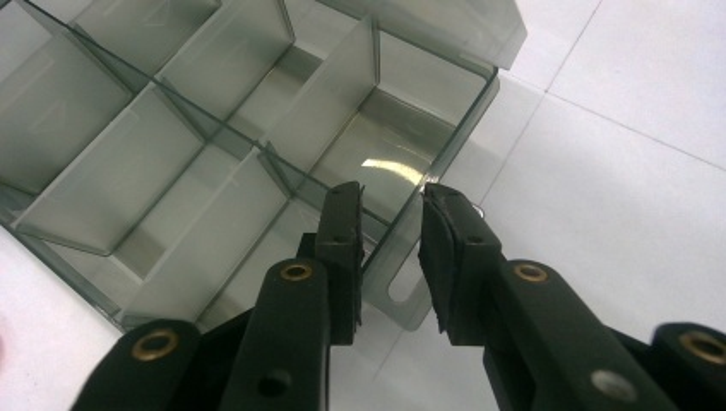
How far does the surface at (394, 120) lie from the point of view of this shot?
A: 4.3 inches
B: 6.3 inches
Answer: B
The surface at (456, 165) — depth?
A: 6.0 inches
B: 2.8 inches
Answer: A
In this picture, how far from the camera is the surface at (201, 226)?
A: 4.3 inches
B: 2.1 inches
Answer: A
How far away does the surface at (639, 259) sit from the point where this was shot?
A: 9.2 inches
B: 5.3 inches
Answer: B
Find the depth of the surface at (598, 45).
A: 1.2 inches
B: 6.6 inches
C: 3.8 inches
D: 2.1 inches
Answer: B
depth of the surface at (322, 175)
A: 2.3 inches
B: 3.8 inches
C: 6.1 inches
Answer: C
